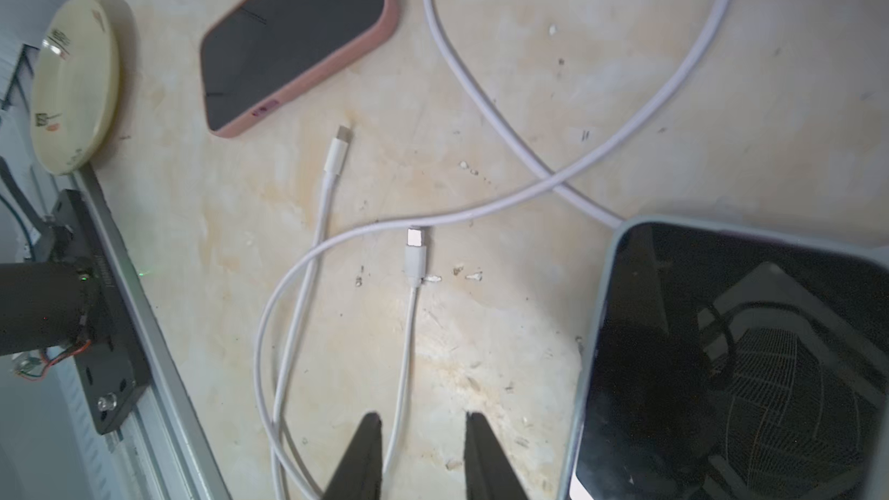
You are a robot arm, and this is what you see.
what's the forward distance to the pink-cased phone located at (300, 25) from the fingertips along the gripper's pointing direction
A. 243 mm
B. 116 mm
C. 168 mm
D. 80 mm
C
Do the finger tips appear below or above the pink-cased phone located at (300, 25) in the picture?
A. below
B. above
A
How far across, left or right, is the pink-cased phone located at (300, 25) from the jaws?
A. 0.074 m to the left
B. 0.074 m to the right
A
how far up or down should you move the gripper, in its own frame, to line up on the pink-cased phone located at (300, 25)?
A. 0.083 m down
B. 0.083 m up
B
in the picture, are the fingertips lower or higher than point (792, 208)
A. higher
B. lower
B
